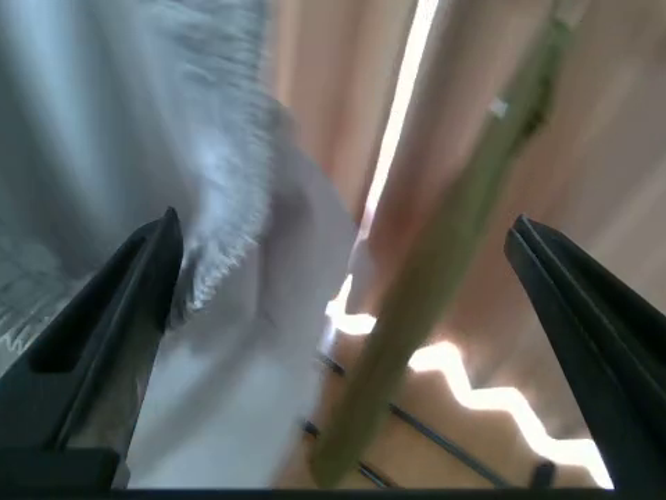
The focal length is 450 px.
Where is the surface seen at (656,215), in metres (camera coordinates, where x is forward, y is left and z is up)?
(0.694, -0.483, 0.051)

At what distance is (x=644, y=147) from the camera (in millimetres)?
642

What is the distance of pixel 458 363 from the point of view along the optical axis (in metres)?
1.161

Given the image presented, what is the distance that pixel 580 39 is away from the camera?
0.593 metres

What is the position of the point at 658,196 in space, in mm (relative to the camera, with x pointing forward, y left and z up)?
(675, -471, 77)

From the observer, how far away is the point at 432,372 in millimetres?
1142

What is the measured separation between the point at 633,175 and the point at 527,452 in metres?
0.689

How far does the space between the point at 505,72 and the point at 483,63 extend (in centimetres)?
3.4

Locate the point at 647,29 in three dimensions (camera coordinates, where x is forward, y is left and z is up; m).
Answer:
(0.552, -0.373, 0.262)

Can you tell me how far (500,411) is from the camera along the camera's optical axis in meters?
1.102

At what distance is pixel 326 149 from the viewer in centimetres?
89.4

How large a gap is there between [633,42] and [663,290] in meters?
0.418

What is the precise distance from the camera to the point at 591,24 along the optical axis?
1.888 ft

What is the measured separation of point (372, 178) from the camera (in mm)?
939

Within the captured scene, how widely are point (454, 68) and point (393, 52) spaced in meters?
0.105

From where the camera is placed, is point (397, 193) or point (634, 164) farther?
point (397, 193)

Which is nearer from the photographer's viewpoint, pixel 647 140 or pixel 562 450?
pixel 647 140

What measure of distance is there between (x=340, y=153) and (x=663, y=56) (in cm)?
50.4

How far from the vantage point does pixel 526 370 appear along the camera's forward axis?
3.508 feet

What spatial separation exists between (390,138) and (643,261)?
463mm

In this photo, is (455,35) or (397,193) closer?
(455,35)
